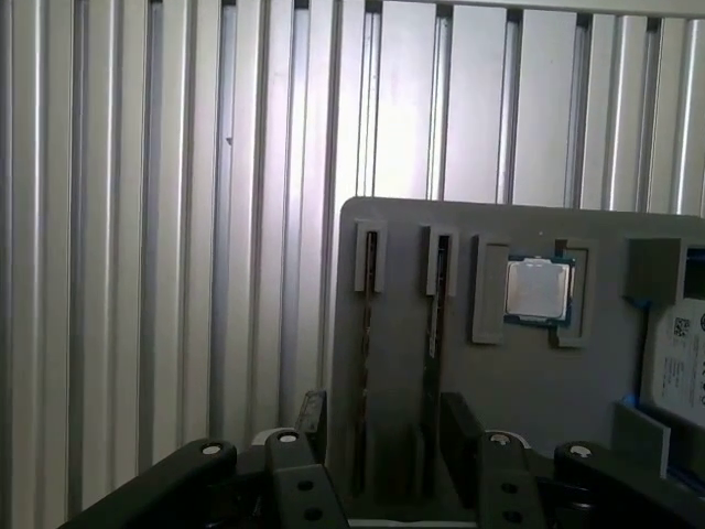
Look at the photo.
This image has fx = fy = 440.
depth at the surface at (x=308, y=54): 0.239 meters.
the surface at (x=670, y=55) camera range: 0.242 meters.
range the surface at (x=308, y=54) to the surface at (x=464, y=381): 0.200 meters.
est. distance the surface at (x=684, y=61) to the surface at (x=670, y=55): 0.009 meters.
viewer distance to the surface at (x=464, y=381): 0.241 meters.
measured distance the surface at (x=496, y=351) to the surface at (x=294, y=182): 0.146 meters.
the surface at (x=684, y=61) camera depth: 0.243 meters.
